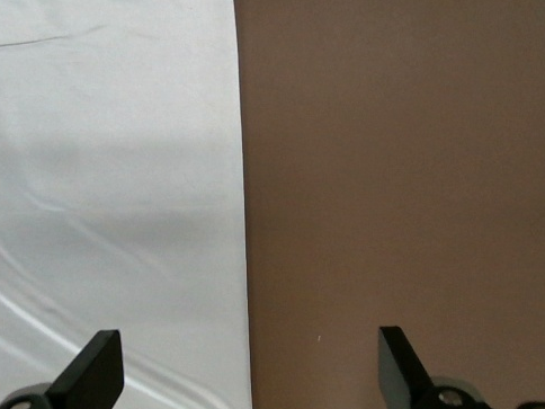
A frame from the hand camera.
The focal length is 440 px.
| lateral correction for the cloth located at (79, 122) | Left |
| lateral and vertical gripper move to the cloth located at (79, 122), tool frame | Left 0.22 m; up 0.08 m |
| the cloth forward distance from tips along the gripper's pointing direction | 0.36 m |
